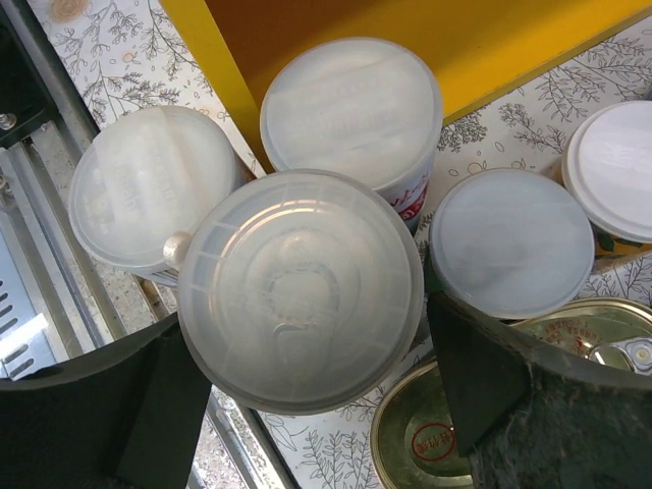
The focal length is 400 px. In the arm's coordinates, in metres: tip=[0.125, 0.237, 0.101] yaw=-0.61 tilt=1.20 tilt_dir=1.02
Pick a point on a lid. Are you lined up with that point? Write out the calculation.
Lid: pixel (302, 275)
Going straight down, the gripper lands at: (327, 298)
Offset right in the image ≈ 0.002 m
Offset up in the image ≈ -0.005 m (as if seen from straight overhead; perspective puts the point's pixel above the landing spot)
Image right, in the arm's axes = (cos(yaw), sin(yaw)) = (cos(-0.61), sin(-0.61)) = (0.820, -0.573)
Image up, in the arm's axes = (-sin(yaw), cos(yaw)) = (0.573, 0.820)
Move = offset right × image right + offset up × image up = 0.002 × (0.820, -0.573) + (-0.005) × (0.573, 0.820) = (-0.001, -0.005) m
Target = tip + move = (0.125, 0.237) + (-0.001, -0.005) = (0.124, 0.232) m
Distance to move = √((-0.001)² + (-0.005)²) = 0.005 m
Lined up (within 0.02 m)? 0.005 < 0.02, so yes
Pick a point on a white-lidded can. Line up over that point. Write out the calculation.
White-lidded can: pixel (155, 172)
Going straight down, the gripper lands at: (327, 298)
Offset right in the image ≈ -0.058 m
Offset up in the image ≈ 0.041 m
Image right, in the arm's axes = (cos(yaw), sin(yaw)) = (cos(-0.61), sin(-0.61)) = (0.820, -0.573)
Image up, in the arm's axes = (-sin(yaw), cos(yaw)) = (0.573, 0.820)
Move = offset right × image right + offset up × image up = -0.058 × (0.820, -0.573) + 0.041 × (0.573, 0.820) = (-0.024, 0.067) m
Target = tip + move = (0.125, 0.237) + (-0.024, 0.067) = (0.101, 0.304) m
Distance to move = √((-0.024)² + 0.067²) = 0.071 m
Lined up already (within 0.02 m)? 0.071 ≥ 0.02, so no
